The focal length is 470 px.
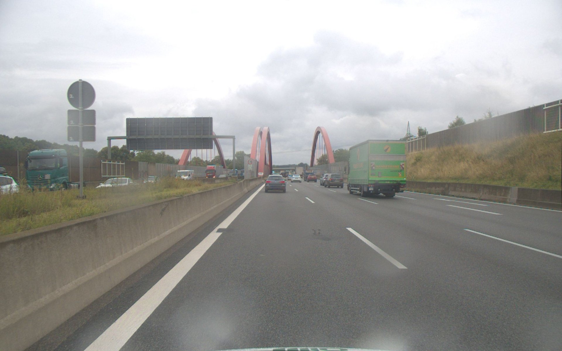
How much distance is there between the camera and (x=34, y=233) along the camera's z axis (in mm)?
4613

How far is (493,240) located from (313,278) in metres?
6.47

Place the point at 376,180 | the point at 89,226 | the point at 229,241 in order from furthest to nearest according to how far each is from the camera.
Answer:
the point at 376,180, the point at 229,241, the point at 89,226

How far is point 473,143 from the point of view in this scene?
179ft

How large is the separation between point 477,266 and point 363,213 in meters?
11.1

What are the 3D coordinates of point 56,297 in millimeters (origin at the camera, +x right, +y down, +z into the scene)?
(-2259, 1175, 4650)

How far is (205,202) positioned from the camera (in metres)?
15.2

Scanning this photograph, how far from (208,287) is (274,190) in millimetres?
30514

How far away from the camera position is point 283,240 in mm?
11026

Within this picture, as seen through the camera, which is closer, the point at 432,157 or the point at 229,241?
the point at 229,241

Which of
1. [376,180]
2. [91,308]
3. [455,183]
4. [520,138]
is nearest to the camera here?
[91,308]

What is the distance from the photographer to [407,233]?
41.1ft

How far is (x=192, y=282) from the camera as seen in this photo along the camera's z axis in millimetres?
6809

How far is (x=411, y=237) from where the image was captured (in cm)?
1168

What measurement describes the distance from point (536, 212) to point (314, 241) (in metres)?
14.5

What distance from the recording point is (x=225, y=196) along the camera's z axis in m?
21.5

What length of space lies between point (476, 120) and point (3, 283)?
187ft

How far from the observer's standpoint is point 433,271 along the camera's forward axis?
7615 mm

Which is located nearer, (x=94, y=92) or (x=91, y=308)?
(x=91, y=308)

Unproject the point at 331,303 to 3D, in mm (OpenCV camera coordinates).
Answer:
(547, 1489, 5639)

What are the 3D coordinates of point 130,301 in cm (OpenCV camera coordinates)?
(-185, 147, 565)

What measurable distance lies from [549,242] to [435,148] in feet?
185

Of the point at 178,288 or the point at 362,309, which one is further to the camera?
the point at 178,288
